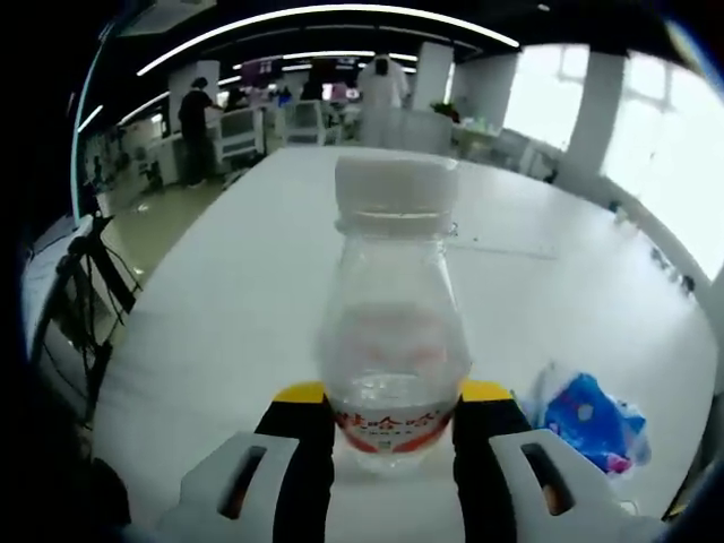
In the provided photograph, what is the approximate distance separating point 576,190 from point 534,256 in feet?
9.044

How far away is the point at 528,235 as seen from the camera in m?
0.432

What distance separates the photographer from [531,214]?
52.9 cm

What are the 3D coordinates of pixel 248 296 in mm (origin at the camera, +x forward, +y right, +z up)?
(239, -156, -21)

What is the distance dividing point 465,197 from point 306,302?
44.3 cm

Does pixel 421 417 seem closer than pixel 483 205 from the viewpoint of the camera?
Yes

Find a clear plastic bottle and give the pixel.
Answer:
(393, 329)

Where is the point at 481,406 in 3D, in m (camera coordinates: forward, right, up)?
(0.076, 0.036, -0.048)

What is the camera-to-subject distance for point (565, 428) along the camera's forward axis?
13.0 cm

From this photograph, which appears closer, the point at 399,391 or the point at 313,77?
the point at 399,391

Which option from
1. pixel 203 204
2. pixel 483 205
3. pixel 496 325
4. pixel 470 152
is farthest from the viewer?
pixel 470 152

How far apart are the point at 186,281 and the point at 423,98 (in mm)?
5556

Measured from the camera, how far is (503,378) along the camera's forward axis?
20.2 cm

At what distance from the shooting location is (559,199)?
0.731 meters

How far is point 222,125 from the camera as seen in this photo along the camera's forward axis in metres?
1.661

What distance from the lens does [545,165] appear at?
2137mm

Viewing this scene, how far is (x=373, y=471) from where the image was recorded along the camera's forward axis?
134 mm

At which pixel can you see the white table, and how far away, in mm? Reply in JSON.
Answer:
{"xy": [250, 306], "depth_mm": 231}

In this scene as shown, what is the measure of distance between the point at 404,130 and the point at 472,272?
102.3cm
